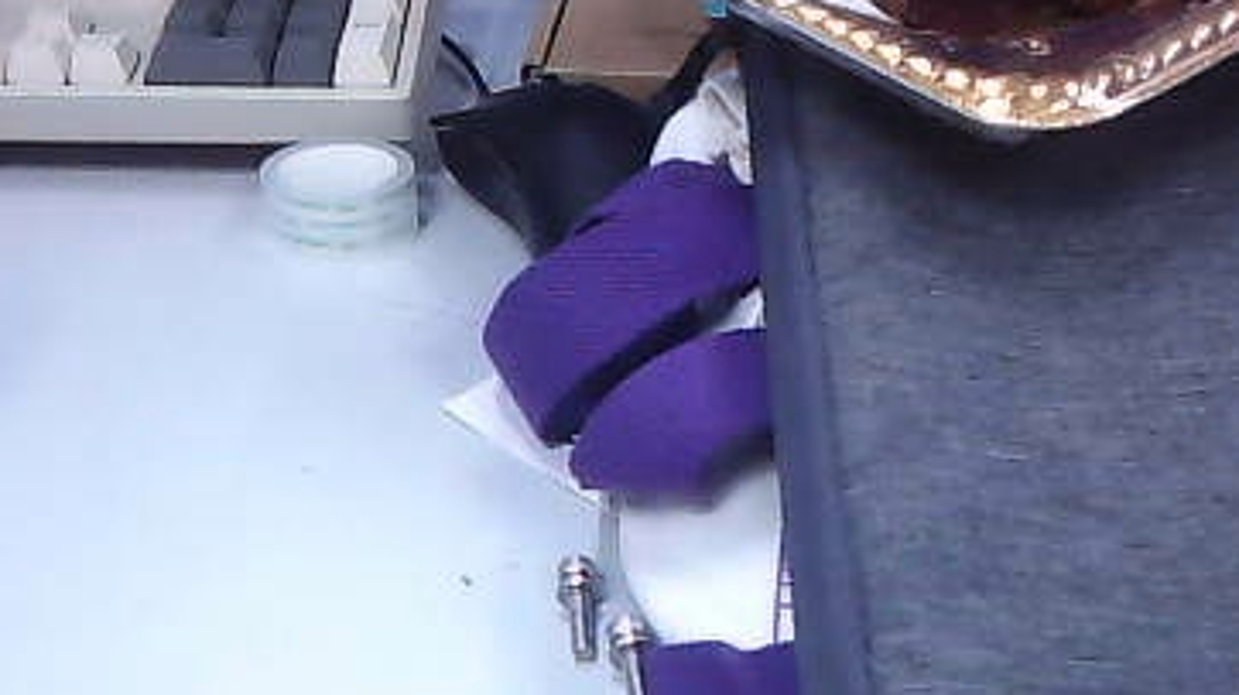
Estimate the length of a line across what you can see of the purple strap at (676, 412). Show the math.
True size ≈ 2.8 cm
Opposite edges: (640, 371), (727, 471)
Size in pixels = √((727 - 640)² + (471 - 371)²) = 133 px
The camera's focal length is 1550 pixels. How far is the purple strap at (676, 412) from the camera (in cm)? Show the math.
Depth = focal length · true size / size in pixels = 1550 · 2.8 / 133 = 32.6 cm
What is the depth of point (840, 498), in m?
0.250
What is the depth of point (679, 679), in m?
0.295
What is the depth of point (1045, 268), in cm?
31.1
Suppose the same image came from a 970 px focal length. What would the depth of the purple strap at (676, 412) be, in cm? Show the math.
Depth = focal length · true size / size in pixels = 970 · 2.8 / 133 = 20.4 cm
